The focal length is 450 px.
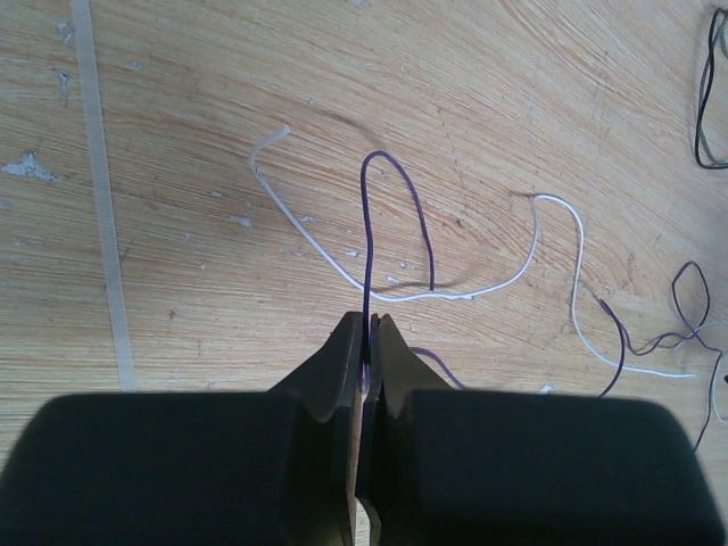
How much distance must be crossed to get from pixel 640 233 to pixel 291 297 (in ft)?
0.968

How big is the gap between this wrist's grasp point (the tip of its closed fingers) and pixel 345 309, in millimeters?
52

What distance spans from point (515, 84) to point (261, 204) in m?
0.163

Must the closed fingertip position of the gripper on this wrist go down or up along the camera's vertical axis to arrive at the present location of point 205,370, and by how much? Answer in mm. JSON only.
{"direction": "down", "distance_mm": 19}

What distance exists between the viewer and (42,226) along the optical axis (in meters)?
0.136

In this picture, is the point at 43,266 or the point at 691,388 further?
the point at 691,388

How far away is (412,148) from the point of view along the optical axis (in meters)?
0.212

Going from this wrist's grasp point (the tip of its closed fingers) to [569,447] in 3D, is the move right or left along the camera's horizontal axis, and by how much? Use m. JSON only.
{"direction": "right", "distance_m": 0.021}

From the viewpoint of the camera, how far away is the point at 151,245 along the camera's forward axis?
15.4 cm

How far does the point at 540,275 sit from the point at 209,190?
0.677 ft

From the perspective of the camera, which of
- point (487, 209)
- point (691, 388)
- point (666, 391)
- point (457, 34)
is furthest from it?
point (691, 388)

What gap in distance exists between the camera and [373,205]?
0.666 feet

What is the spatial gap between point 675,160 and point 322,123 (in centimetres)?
32.4

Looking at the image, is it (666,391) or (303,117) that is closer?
(303,117)

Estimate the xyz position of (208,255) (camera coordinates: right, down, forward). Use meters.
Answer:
(-0.058, -0.007, 0.165)

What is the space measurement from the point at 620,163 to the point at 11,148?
0.344 m

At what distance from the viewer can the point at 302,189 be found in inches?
7.20

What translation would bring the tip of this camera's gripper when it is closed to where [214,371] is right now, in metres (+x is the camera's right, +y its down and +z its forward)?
(-0.052, 0.020, 0.022)

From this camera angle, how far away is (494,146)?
24.2 centimetres

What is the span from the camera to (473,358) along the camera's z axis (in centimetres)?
25.4

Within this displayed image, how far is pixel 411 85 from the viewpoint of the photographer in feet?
0.678

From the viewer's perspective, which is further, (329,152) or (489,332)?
(489,332)

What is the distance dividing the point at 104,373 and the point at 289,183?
0.315 ft

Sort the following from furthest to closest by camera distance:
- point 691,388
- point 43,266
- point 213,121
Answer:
point 691,388 → point 213,121 → point 43,266

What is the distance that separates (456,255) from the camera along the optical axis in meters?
0.236

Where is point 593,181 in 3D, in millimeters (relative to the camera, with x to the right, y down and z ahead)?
(155, -63, 299)

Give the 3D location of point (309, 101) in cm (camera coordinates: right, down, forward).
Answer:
(-2.2, -7.0, 18.0)
